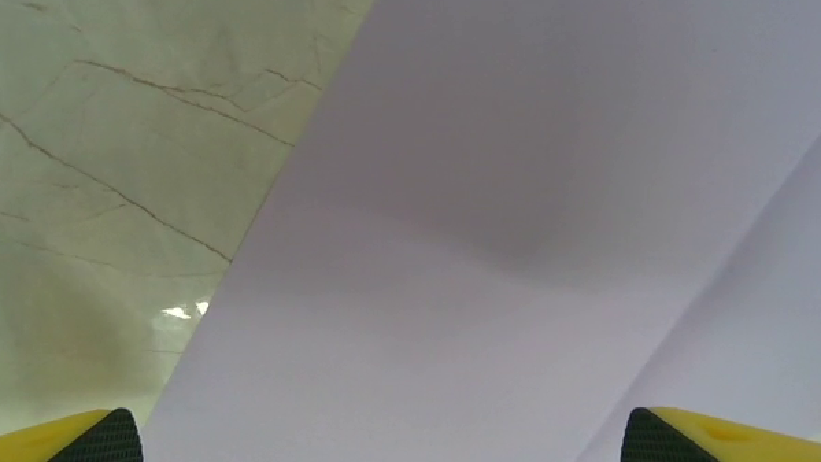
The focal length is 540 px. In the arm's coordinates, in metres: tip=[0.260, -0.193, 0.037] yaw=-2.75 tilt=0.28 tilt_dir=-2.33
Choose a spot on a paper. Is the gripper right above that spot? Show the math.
Paper: at (520, 220)
Where the gripper would land: (353, 369)
Gap right in the image ≈ 0.035 m
Gap up in the image ≈ 0.030 m
Image right, in the arm's axes = (cos(yaw), sin(yaw)) = (cos(-2.75), sin(-2.75)) = (-0.924, -0.382)
Image up, in the arm's axes = (-sin(yaw), cos(yaw)) = (0.382, -0.924)
Move = gap right · image right + gap up · image up = 0.035 · (-0.924, -0.382) + 0.030 · (0.382, -0.924) = (-0.021, -0.041) m
New position = tip + move = (0.260, -0.193) + (-0.021, -0.041) = (0.239, -0.234) m
Distance to move = √((-0.021)² + (-0.041)²) = 0.046 m
Lined up (within 0.02 m)? 0.046 ≥ 0.02, so no
